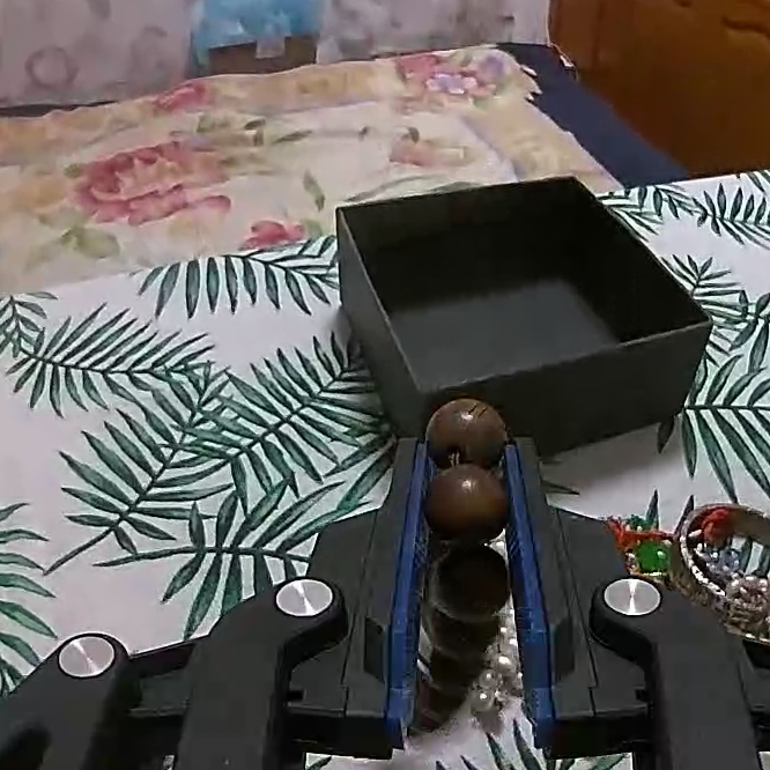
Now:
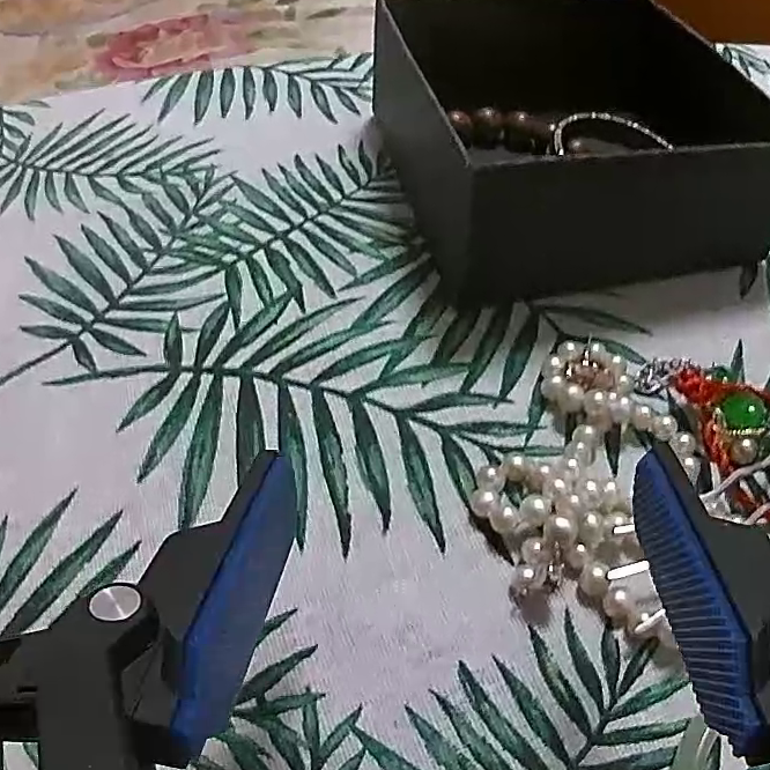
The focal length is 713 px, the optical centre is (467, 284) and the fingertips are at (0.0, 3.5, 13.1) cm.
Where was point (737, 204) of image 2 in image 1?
[648, 381]
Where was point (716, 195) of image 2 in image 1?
[629, 378]
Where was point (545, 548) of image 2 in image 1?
[494, 678]
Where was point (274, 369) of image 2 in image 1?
[279, 547]
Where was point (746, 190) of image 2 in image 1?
[655, 370]
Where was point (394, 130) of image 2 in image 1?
[359, 323]
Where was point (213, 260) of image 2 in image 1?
[219, 454]
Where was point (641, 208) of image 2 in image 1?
[566, 395]
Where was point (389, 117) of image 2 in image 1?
[353, 310]
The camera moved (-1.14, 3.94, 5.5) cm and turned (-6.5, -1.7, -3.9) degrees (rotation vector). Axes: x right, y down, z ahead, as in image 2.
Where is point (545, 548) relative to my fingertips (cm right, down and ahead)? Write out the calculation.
In image 1: (494, 678)
Lens distortion: noticeable, but triangulation still works here
With the camera's turn undone = (494, 678) rotated by (6.5, 1.7, 3.9) degrees = (490, 580)
Shift in x = 490 - 545 = -55 px
Pixels from centre = 490 - 467 = 23 px
Depth = (focal length * move right - pixels from centre * move ahead) / shift = (713 * (-1.14) - 23 * 5.5) / (-55) = (-812.82 - 126.5) / (-55) = -939.32 / (-55) = 17.1 cm
Right of the camera ~ 2.0 cm
Down from the camera ~ 6.7 cm
From the fingertips = (right, down, depth) - fingertips = (2.0, 6.7, 17.1) - (0.0, 3.5, 13.1) = (2.0, 3.2, 4.0) cm
Between the fingers? no
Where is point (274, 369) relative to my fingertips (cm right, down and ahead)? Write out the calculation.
In image 1: (279, 547)
Lens distortion: too large to triangulate
Estimated depth ~ 20.3 cm
Right of the camera ~ -5.7 cm
Down from the camera ~ 2.5 cm
From the fingertips = (right, down, depth) - fingertips = (-5.7, 2.5, 20.3) - (0.0, 3.5, 13.1) = (-5.7, -1.0, 7.2) cm
Between the fingers? no
